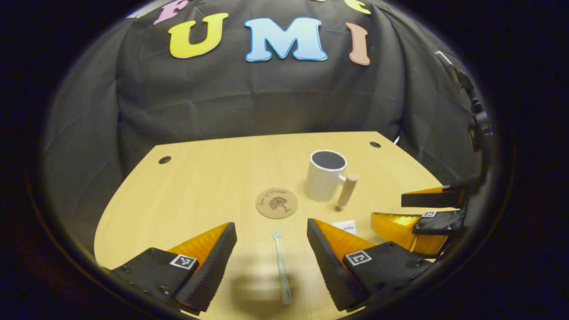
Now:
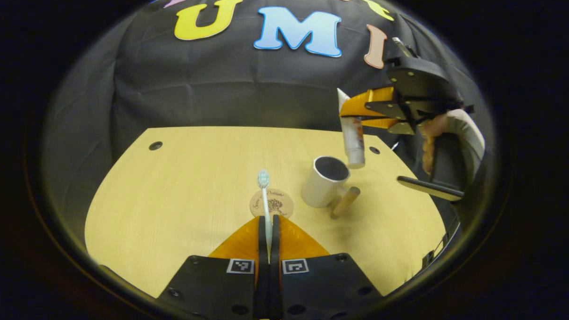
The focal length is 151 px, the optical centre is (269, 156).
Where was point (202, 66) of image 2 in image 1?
[201, 83]
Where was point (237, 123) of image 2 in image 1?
[240, 134]
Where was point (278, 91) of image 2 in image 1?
[274, 100]
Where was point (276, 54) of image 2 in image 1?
[268, 65]
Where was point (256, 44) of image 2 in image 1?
[248, 57]
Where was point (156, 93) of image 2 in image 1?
[160, 111]
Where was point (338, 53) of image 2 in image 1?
[324, 56]
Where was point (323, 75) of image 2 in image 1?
[314, 79]
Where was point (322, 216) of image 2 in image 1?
[327, 208]
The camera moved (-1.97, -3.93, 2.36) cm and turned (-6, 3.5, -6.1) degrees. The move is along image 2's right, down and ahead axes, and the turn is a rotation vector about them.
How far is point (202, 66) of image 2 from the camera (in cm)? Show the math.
In image 1: (201, 83)
Lens distortion: too large to triangulate
Depth by eye ≈ 48.4 cm
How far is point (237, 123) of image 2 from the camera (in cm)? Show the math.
In image 1: (240, 134)
Lens distortion: too large to triangulate
Depth by eye ≈ 68.2 cm
